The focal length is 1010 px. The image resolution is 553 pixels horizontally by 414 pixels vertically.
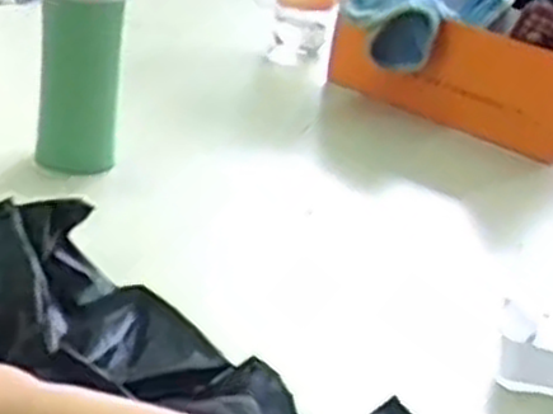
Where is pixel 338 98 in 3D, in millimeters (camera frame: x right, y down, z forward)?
(74, -129, 1191)

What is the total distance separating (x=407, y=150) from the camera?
1.164 m

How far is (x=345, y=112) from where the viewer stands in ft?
3.925

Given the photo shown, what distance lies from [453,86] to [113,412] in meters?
0.854

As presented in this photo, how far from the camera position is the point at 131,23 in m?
1.392

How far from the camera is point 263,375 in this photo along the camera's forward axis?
0.567 m

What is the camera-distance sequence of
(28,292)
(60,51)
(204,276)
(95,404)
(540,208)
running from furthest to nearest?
(540,208)
(204,276)
(60,51)
(28,292)
(95,404)

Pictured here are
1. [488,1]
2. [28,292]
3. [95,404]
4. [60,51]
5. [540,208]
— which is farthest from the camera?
[488,1]

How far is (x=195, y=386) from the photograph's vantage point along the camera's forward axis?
60.5 cm

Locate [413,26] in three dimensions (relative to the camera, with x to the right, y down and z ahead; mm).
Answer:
(152, -201, 1118)

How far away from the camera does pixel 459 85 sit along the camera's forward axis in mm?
1162

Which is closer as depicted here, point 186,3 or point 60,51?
point 60,51

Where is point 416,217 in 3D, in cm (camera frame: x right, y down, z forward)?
(12.8, 1.0, 92.7)

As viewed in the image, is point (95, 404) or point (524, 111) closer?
point (95, 404)

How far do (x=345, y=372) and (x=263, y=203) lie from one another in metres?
0.199

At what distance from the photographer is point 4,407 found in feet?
1.288

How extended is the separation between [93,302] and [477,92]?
636mm

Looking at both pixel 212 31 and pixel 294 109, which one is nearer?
pixel 294 109

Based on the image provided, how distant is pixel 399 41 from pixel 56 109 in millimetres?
435

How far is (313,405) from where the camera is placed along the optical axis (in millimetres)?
1023

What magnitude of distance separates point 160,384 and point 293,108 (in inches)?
22.47

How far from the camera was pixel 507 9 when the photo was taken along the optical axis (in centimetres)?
126.0

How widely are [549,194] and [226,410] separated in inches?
28.91
